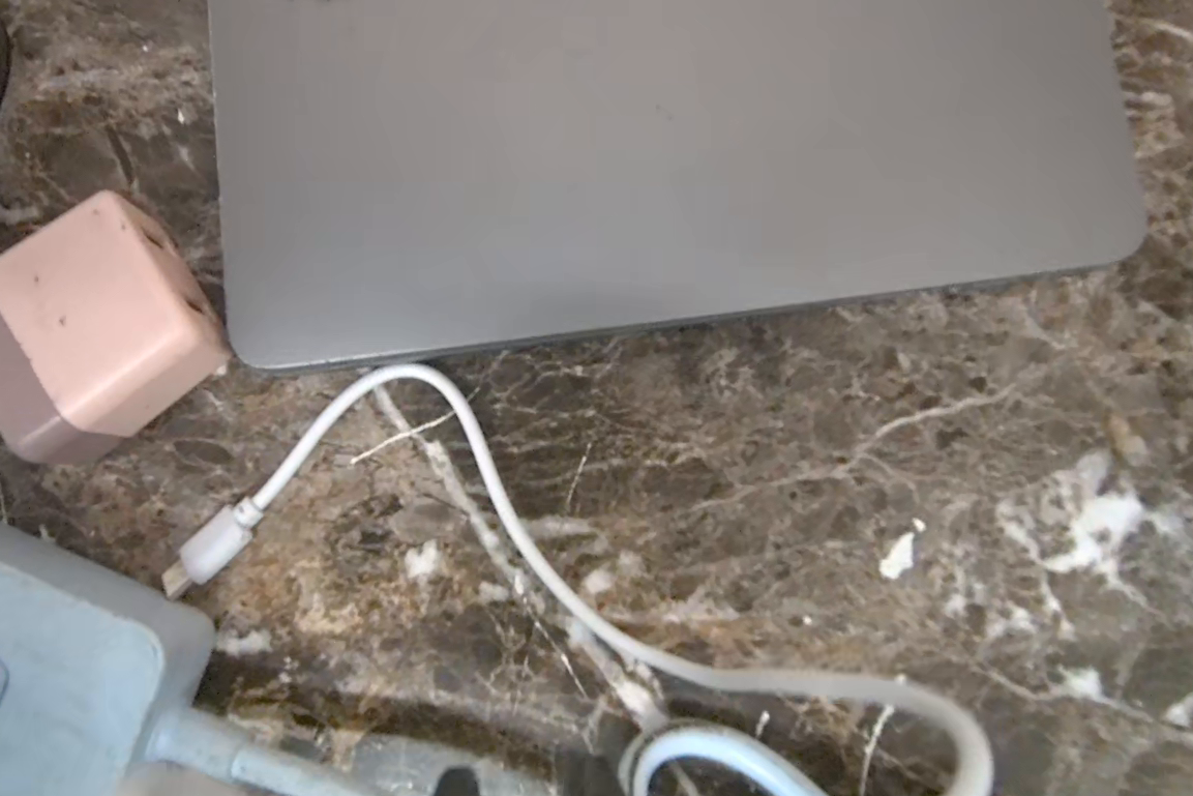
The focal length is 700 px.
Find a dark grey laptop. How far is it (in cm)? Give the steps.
Position in the image: (650, 54)
Opposite edges: (215, 78), (1107, 26)
Apparent size = √((1107 - 215)² + (78 - 26)²) = 894 px
Physical size ≈ 21.2 cm
Depth = focal length × physical size / apparent size = 700 × 21.2 / 894 = 16.6 cm
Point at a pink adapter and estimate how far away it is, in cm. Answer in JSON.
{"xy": [85, 334], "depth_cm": 14.9}
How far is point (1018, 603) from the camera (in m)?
0.163
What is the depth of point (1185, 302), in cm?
16.9
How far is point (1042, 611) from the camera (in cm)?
16.3
